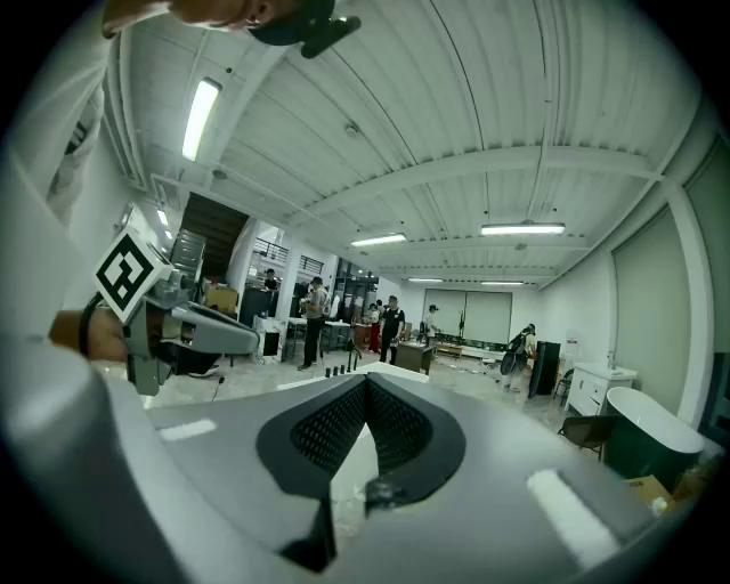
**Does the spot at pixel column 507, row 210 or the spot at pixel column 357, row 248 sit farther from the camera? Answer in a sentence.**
Of the spot at pixel column 507, row 210 and the spot at pixel column 357, row 248, the one with the larger depth is the spot at pixel column 357, row 248.

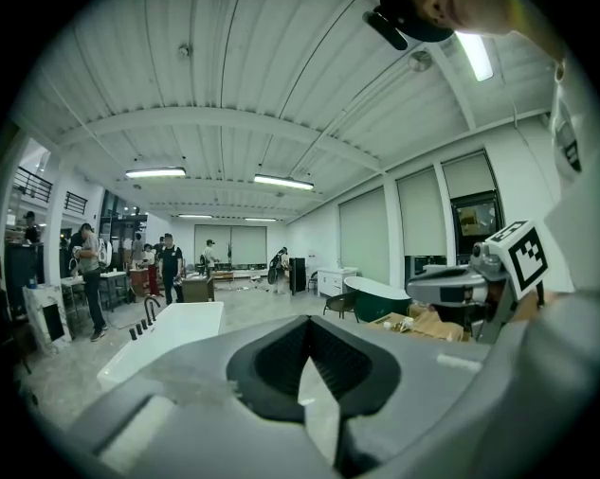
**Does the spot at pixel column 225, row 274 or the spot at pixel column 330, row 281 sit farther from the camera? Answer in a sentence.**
Of the spot at pixel column 225, row 274 and the spot at pixel column 330, row 281, the one with the larger depth is the spot at pixel column 225, row 274.

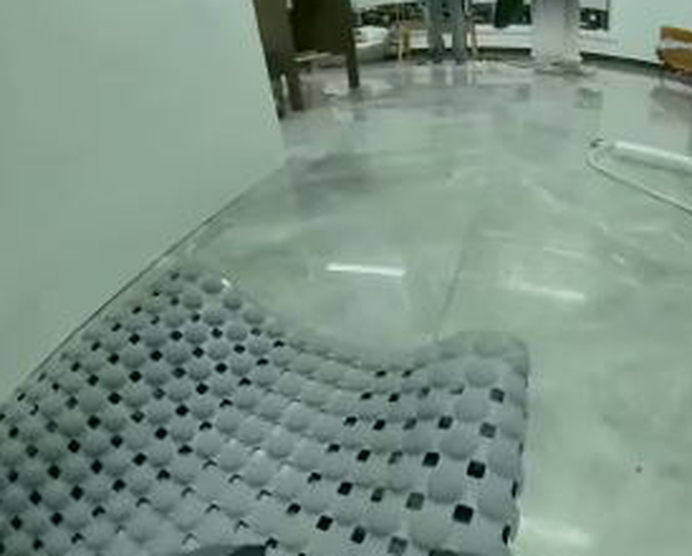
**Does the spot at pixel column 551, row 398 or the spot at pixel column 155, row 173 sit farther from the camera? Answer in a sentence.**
Of the spot at pixel column 551, row 398 and the spot at pixel column 155, row 173, the one with the larger depth is the spot at pixel column 155, row 173.

